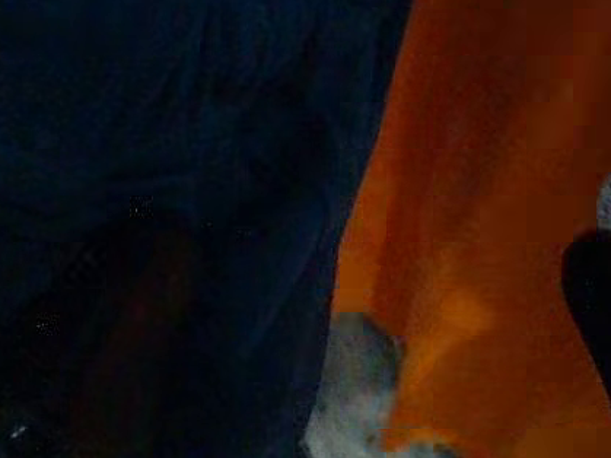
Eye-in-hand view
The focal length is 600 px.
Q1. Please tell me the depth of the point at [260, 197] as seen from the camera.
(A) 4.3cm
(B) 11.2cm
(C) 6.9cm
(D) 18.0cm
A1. B

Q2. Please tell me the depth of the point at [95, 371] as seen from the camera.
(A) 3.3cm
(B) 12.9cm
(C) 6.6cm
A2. C

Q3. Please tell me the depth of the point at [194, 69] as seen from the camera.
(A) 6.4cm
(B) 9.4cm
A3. B

